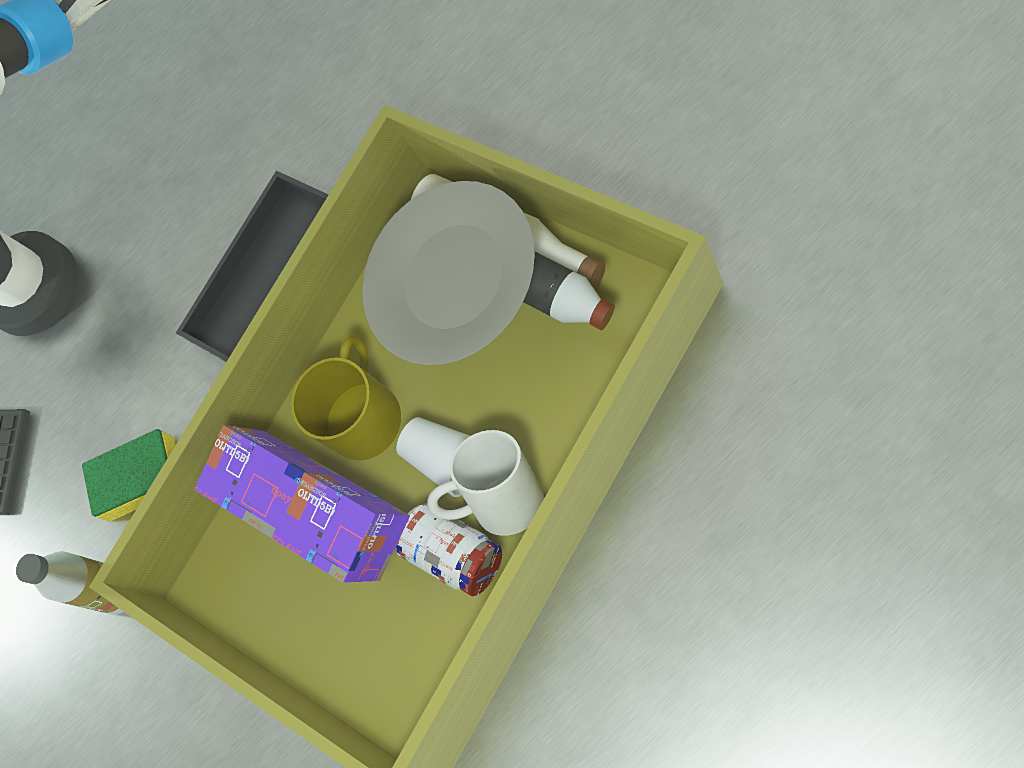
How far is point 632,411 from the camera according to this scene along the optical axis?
1.234 meters

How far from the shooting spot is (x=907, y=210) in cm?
127.0

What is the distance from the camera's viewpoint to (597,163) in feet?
4.580

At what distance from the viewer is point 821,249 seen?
1285mm

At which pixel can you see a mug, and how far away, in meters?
(486, 471), 1.281 meters

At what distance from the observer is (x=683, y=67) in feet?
4.595

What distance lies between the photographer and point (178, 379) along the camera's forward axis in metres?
1.477

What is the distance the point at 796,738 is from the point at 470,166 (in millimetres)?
678

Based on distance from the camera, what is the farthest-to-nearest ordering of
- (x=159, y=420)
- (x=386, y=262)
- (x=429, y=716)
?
(x=159, y=420) > (x=386, y=262) > (x=429, y=716)

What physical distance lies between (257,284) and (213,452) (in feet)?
0.916

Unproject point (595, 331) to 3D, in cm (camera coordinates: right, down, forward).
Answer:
(8.9, -5.6, 133.0)

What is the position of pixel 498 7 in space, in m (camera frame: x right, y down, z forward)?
(-0.016, -0.455, 1.503)

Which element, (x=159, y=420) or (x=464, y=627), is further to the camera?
(x=159, y=420)

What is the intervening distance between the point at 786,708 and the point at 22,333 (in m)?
1.021

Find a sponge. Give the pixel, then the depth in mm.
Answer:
(125, 474), 1419 mm

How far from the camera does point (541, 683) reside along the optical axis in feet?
4.049

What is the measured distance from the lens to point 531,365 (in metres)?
1.341

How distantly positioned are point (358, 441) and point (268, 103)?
505 mm

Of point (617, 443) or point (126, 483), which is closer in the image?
point (617, 443)
